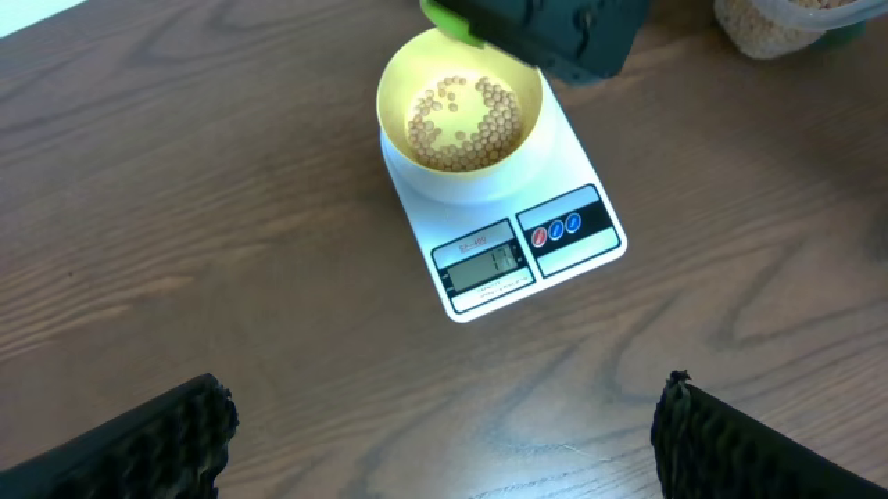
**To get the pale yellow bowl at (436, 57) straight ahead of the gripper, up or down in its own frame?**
up

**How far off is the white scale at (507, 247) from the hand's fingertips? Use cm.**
26.6 cm

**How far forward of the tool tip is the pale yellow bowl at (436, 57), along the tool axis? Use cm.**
31.1 cm

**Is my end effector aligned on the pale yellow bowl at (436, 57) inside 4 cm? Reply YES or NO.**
NO

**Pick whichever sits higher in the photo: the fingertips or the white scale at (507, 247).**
the white scale at (507, 247)

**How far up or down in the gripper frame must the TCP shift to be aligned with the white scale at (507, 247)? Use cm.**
down: 8.3 cm

